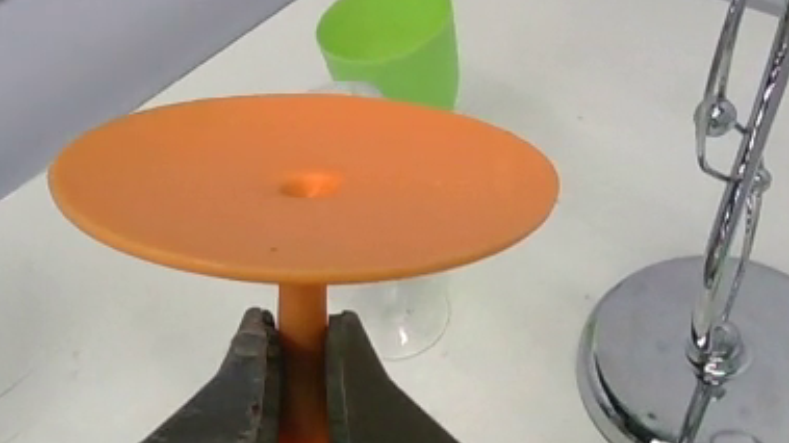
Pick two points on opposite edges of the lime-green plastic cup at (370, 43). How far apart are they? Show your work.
Physical size ≈ 8.4 cm
Opposite edges: (319, 43), (456, 43)
Size in the image = 456 − 319 = 137 px
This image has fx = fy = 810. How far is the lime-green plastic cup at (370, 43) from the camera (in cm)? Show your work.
Depth = focal length × physical size ÷ size in the image = 810 × 8.4 ÷ 137 = 49.7 cm
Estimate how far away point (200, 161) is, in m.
0.128
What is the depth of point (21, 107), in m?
0.804
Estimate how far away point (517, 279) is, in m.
0.536
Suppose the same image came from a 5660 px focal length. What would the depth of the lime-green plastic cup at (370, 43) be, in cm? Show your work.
Depth = focal length × physical size ÷ size in the image = 5660 × 8.4 ÷ 137 = 347.0 cm
